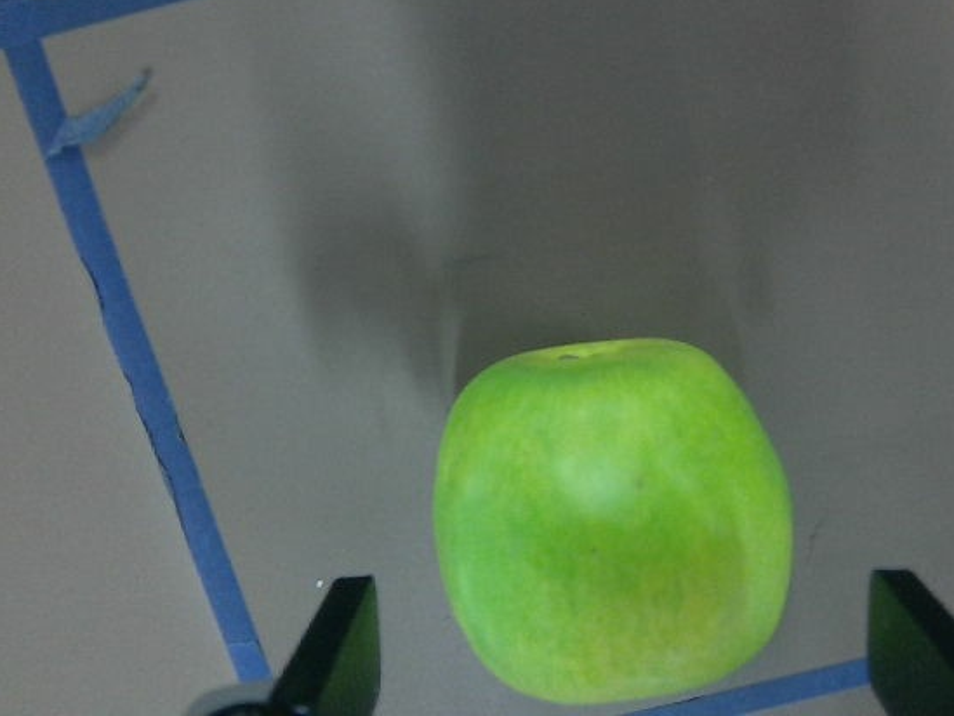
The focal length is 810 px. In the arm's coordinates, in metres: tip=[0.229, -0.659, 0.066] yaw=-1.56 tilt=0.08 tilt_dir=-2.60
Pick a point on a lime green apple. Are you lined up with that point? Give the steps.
Lime green apple: at (614, 497)
Going straight down, the gripper lands at: (617, 590)
Error right in the image ≈ 0.000 m
Error up in the image ≈ 0.018 m
Image right, in the arm's axes = (cos(yaw), sin(yaw)) = (cos(-1.56), sin(-1.56)) = (0.011, -1.000)
Image up, in the arm's axes = (-sin(yaw), cos(yaw)) = (1.000, 0.011)
Move = error right * image right + error up * image up = 0.000 * (0.011, -1.000) + 0.018 * (1.000, 0.011) = (0.018, 0.000) m
Goal = tip + move = (0.229, -0.659) + (0.018, 0.000) = (0.247, -0.659) m
Distance to move = sqrt(0.018^2 + 0.000^2) = 0.018 m
Lined up (within 0.02 m)? 0.018 < 0.02, so yes
